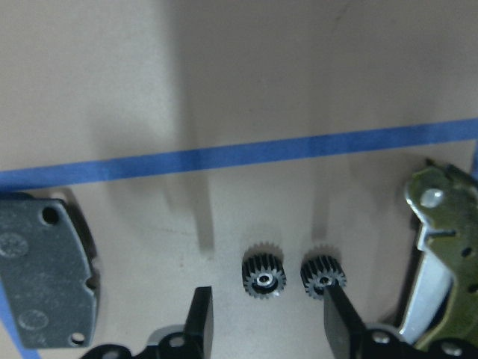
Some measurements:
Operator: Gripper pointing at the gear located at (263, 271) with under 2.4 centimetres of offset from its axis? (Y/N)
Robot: Y
